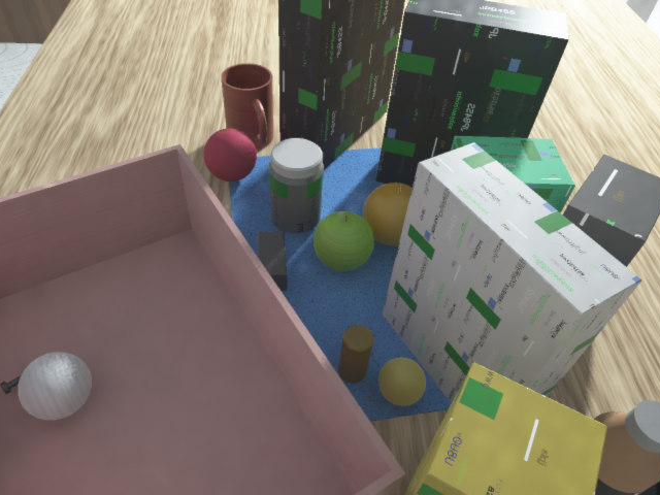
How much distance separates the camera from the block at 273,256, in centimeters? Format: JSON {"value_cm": 55.6}
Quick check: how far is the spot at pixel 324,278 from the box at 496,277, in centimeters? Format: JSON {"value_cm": 24.4}
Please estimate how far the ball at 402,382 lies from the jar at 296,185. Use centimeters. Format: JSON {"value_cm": 23.3}
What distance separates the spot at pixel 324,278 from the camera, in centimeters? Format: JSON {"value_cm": 57.8}
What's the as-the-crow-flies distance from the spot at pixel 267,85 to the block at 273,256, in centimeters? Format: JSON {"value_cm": 24.4}
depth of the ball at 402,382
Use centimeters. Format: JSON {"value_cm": 45.6}
